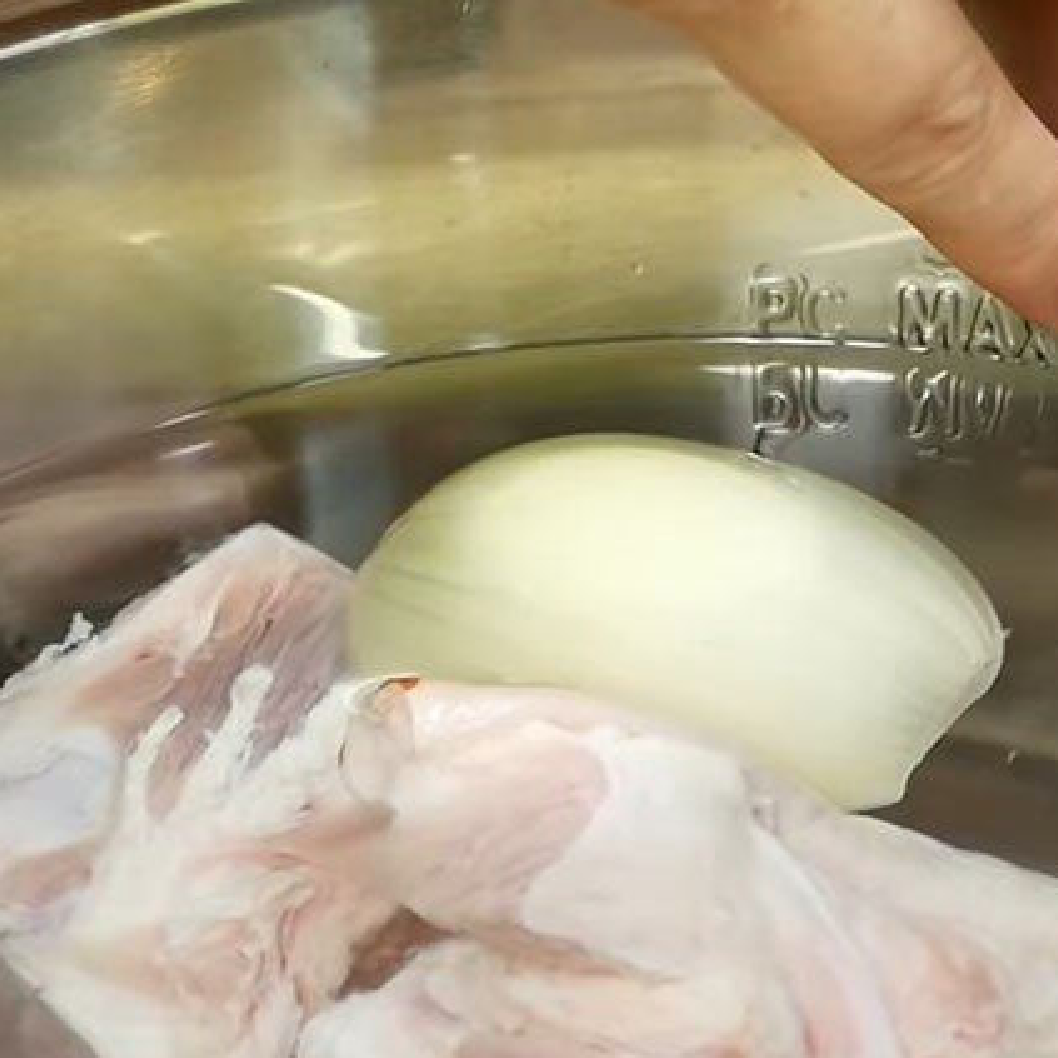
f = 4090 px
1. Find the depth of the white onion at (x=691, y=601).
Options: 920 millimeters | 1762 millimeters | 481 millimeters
481 millimeters
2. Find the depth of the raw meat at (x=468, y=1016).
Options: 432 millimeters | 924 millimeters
432 millimeters
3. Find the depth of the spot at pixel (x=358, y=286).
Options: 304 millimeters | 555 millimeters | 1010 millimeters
555 millimeters
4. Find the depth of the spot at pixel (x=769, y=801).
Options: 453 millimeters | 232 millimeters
453 millimeters
